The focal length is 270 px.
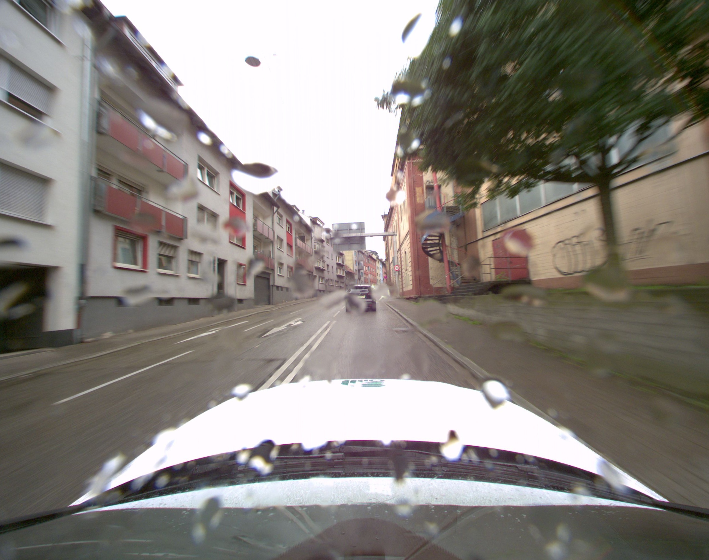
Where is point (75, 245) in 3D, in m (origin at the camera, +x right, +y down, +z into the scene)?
(-8.90, -1.01, 8.31)

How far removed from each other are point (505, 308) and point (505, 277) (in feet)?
30.2

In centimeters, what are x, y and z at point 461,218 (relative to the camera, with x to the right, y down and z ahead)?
(634, -368, 1652)

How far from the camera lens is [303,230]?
3915 cm

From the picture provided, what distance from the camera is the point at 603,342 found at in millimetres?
4003

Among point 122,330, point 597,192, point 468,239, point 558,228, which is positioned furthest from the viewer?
point 468,239

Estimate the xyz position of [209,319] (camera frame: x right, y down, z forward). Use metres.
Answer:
(-8.22, 2.22, 14.59)

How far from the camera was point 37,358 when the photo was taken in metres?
6.61

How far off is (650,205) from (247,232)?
21984 mm

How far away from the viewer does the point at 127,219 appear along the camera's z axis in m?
10.0

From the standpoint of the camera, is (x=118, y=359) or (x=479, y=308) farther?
(x=479, y=308)

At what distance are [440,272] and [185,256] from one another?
52.7ft

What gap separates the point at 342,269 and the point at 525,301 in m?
59.3

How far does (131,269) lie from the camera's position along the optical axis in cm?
1031

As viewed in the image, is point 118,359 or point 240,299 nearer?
point 118,359

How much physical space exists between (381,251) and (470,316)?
18.3 m

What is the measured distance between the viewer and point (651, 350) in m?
3.32

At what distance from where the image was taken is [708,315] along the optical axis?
276 centimetres

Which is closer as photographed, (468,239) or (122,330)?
(122,330)

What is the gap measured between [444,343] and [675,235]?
8020 mm

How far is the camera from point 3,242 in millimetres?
6666

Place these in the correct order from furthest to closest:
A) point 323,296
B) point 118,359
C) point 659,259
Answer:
point 323,296 > point 659,259 > point 118,359

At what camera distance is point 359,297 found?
1489 cm
